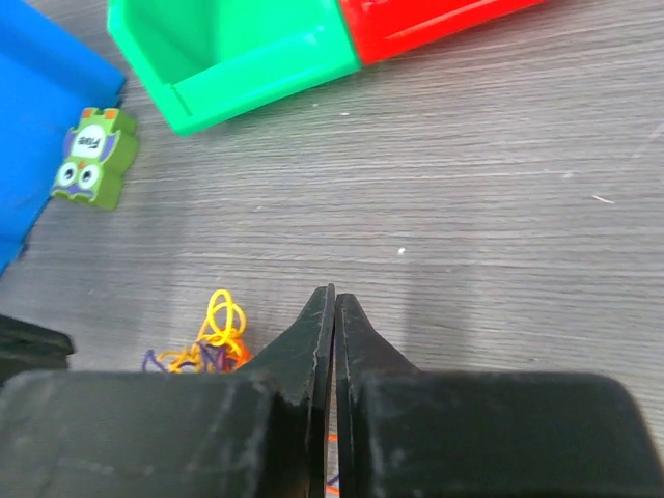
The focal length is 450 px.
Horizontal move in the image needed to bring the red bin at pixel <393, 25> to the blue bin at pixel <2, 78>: left.
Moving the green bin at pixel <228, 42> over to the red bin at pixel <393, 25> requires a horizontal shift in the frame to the right.
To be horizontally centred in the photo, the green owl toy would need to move right.
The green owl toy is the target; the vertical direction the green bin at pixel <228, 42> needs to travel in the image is down.
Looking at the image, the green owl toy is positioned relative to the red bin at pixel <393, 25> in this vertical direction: down.
